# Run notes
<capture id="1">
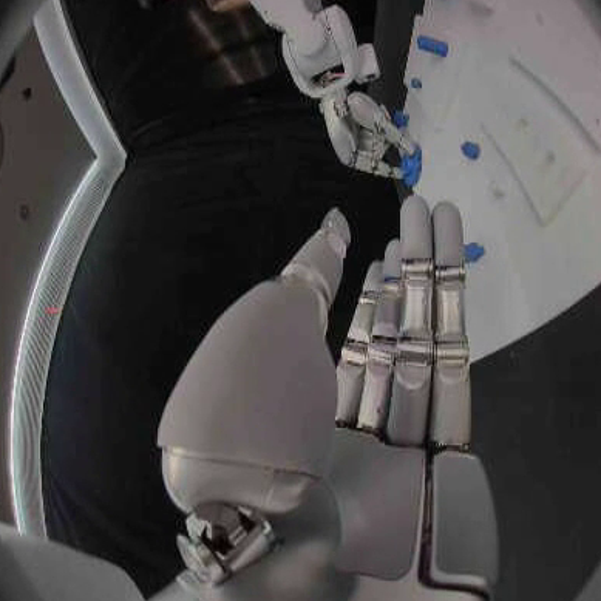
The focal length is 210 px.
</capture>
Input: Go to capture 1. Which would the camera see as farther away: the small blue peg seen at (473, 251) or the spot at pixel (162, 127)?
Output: the spot at pixel (162, 127)
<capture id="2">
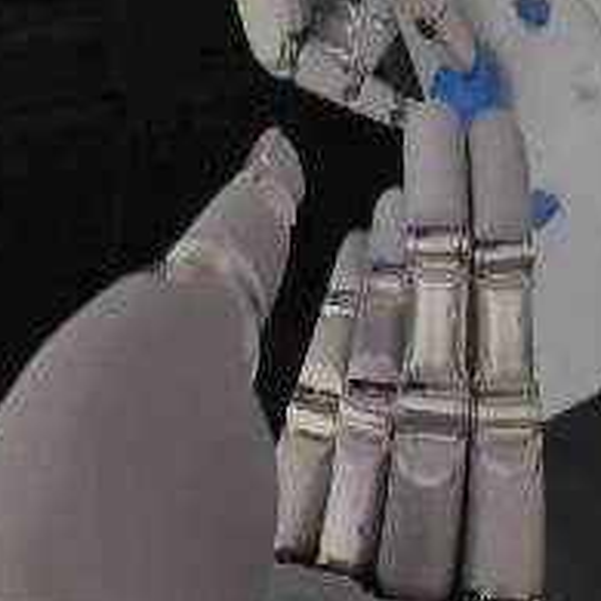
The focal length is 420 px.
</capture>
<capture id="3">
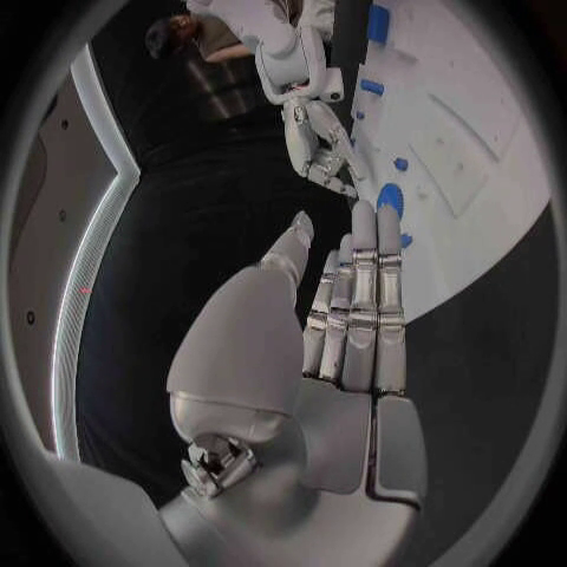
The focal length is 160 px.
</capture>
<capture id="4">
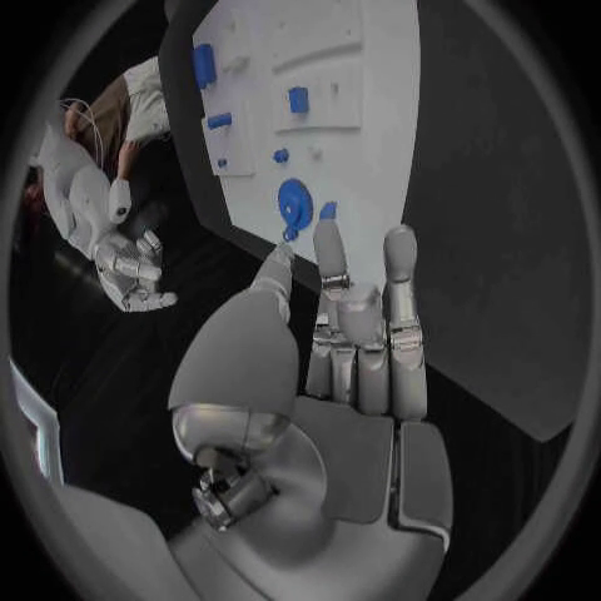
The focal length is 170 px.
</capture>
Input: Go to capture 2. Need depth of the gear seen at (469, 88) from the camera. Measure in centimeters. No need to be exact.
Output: 24 cm
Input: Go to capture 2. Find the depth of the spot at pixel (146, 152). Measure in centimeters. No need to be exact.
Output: 84 cm
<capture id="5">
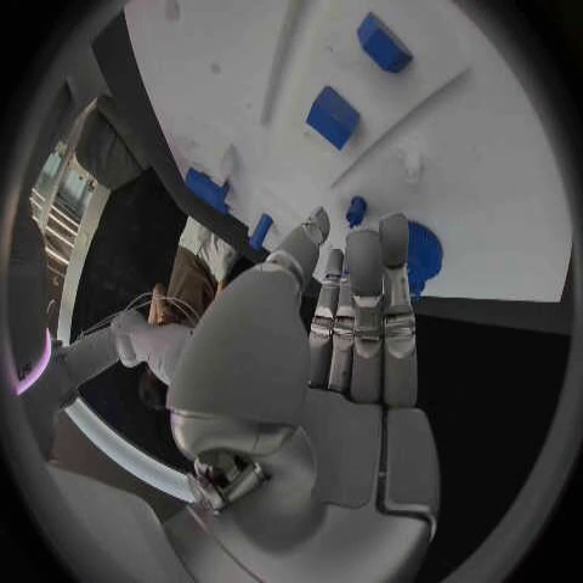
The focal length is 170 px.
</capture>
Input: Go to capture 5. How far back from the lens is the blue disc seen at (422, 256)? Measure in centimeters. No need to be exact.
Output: 11 cm
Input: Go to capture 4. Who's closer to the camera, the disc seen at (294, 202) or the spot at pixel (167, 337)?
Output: the disc seen at (294, 202)
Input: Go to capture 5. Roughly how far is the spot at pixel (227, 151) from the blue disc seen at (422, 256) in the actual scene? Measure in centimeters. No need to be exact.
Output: 18 cm
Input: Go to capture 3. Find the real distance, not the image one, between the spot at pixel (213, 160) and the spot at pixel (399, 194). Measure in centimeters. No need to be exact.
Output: 140 cm
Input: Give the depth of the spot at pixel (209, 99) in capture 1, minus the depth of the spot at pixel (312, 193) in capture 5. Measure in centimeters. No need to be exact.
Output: 106 cm
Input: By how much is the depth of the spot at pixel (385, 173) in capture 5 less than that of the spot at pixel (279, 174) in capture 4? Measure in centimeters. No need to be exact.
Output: 13 cm
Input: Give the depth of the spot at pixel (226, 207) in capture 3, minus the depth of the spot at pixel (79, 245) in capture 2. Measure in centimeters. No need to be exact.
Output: 19 cm
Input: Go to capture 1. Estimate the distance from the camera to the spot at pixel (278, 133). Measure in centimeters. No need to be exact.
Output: 116 cm
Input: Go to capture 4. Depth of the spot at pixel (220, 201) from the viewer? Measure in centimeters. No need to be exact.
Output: 38 cm
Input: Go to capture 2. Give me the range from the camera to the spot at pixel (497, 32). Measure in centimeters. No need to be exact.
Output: 25 cm
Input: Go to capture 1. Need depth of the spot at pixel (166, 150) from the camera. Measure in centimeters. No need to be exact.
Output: 116 cm
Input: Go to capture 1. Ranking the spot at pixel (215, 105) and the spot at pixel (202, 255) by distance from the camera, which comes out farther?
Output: the spot at pixel (215, 105)
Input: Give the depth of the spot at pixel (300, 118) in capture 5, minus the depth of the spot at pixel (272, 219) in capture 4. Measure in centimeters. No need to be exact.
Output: -21 cm
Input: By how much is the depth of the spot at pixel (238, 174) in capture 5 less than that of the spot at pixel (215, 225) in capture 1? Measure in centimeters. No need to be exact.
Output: 73 cm
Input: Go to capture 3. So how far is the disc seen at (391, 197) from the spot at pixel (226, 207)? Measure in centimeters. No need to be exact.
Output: 93 cm
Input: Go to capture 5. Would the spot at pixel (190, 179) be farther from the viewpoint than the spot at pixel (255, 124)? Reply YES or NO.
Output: YES
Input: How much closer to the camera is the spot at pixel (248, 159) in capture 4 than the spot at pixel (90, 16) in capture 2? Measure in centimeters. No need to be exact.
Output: 78 cm
